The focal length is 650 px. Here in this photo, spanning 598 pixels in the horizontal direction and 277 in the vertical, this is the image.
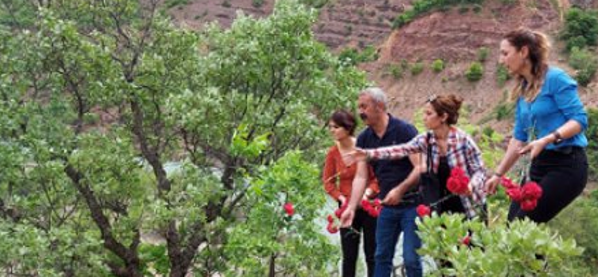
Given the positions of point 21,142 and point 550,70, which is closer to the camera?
point 550,70

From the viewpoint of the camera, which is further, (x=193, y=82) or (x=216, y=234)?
(x=193, y=82)

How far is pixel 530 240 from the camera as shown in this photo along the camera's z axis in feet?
8.99

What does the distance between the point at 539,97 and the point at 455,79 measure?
49454 millimetres

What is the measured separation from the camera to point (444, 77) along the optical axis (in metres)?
52.6

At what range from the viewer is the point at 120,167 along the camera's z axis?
8024mm

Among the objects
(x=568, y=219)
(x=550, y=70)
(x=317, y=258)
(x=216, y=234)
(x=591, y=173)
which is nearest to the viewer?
(x=550, y=70)

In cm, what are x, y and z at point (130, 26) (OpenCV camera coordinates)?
(-233, -155, 912)

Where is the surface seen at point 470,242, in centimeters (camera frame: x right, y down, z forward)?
(94, 57, 347)

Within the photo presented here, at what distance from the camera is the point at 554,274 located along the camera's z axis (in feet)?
11.1

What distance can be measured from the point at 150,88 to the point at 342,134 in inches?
172

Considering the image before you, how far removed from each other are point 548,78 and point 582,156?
1.57 ft

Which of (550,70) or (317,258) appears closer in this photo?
(550,70)

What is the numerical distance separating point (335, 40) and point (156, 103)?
57.4m

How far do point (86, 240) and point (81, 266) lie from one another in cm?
37

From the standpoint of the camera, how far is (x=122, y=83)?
8.36 meters

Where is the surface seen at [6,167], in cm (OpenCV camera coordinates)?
(-316, 31, 718)

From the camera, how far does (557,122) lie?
358 cm

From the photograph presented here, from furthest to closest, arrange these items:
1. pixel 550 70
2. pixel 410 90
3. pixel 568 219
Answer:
pixel 410 90 → pixel 568 219 → pixel 550 70

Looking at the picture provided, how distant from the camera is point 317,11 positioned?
806 cm

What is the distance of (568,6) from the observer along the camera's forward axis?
2143 inches

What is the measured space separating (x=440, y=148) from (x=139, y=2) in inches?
258

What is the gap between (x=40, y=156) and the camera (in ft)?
24.5
